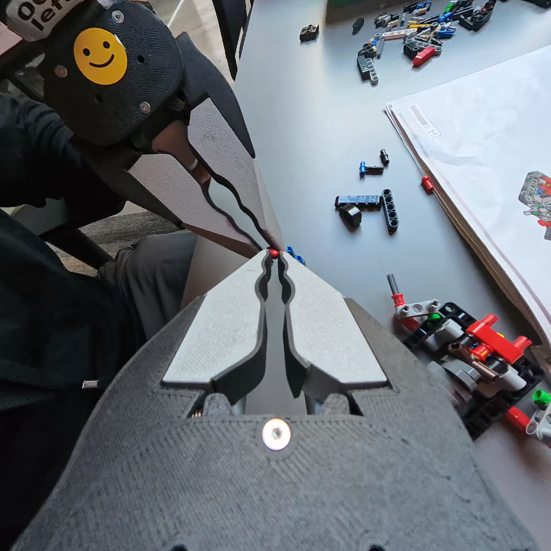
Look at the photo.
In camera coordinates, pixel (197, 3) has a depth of 279 centimeters.
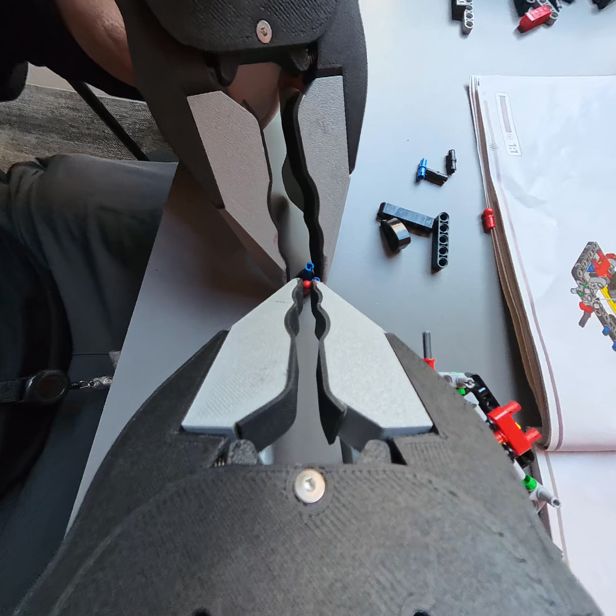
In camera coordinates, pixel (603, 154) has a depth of 19 centimeters.
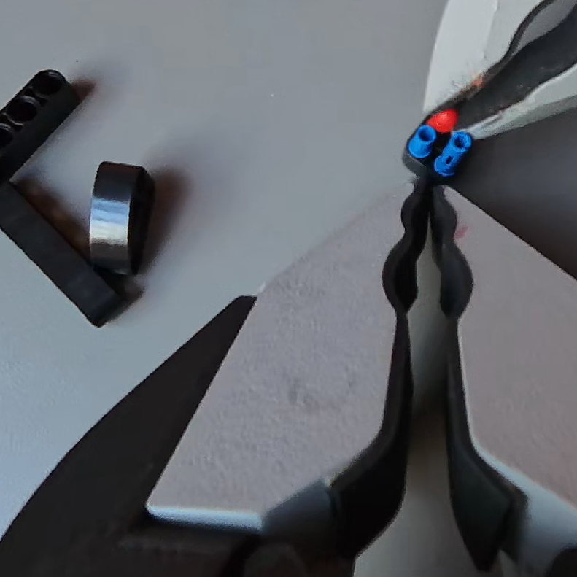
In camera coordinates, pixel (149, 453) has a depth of 8 centimeters.
